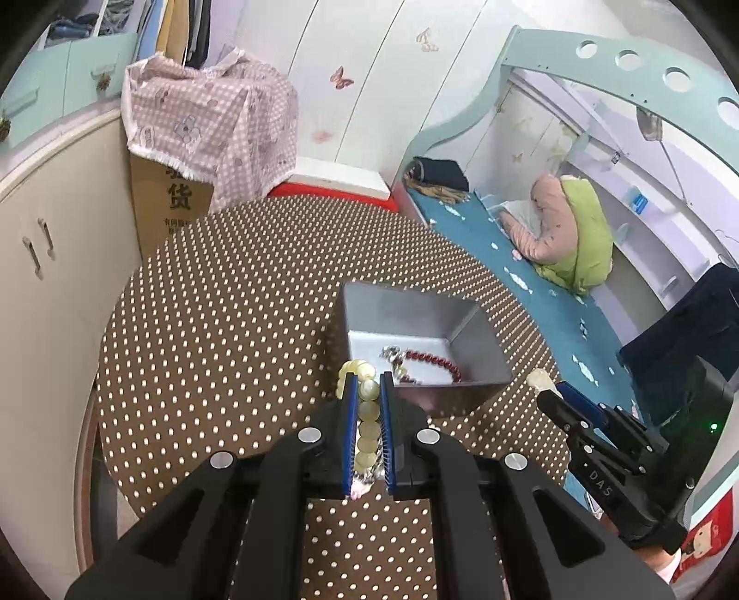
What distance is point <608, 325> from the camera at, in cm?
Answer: 128.7 centimeters
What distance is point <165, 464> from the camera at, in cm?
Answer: 14.4 centimeters
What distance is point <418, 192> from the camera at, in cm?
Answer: 143.1 centimeters
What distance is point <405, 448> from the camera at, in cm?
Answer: 7.3 centimeters
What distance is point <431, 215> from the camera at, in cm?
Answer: 128.4 centimeters
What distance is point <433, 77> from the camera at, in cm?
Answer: 115.5 centimeters
